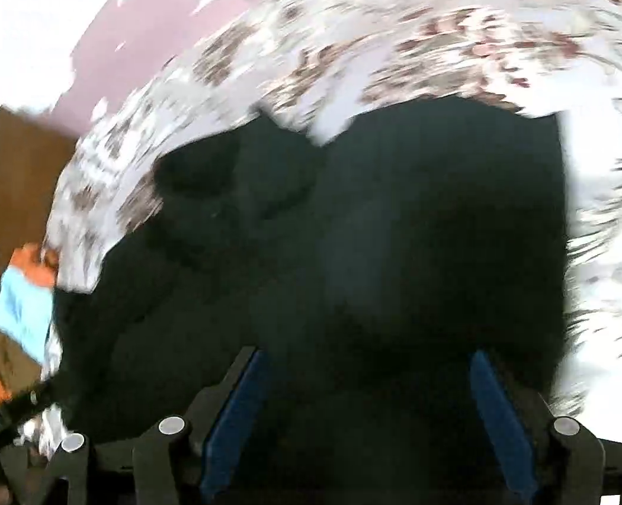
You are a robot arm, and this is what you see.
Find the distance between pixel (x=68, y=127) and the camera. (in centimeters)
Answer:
Approx. 121.9 cm
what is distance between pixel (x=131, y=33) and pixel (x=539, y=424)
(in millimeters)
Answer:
Approx. 1281 mm
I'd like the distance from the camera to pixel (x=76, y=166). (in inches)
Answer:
Approx. 42.5 in
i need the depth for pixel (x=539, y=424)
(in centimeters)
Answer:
Approx. 6.6 cm
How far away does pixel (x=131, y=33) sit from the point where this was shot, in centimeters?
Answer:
Approx. 90.1 cm
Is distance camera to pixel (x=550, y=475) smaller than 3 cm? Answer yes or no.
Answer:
No
